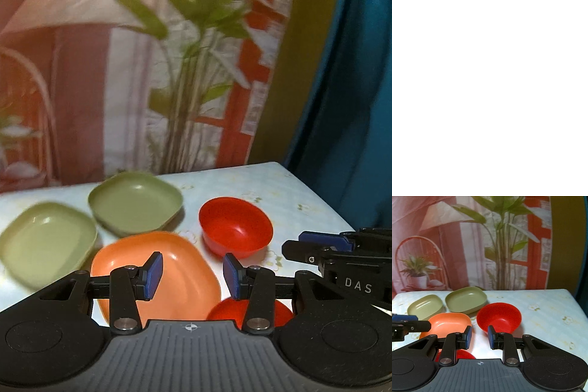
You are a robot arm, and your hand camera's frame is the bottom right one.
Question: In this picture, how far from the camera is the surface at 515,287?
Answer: 53.3 cm.

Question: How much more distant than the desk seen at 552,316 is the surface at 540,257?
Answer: 11.2 cm.

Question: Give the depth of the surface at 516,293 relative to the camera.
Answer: 46.3 cm.

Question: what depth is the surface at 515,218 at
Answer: 36.9 cm.

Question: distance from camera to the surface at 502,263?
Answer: 48.6 cm.

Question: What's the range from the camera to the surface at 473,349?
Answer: 25.7 cm.

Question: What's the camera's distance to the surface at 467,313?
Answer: 34.7 cm.

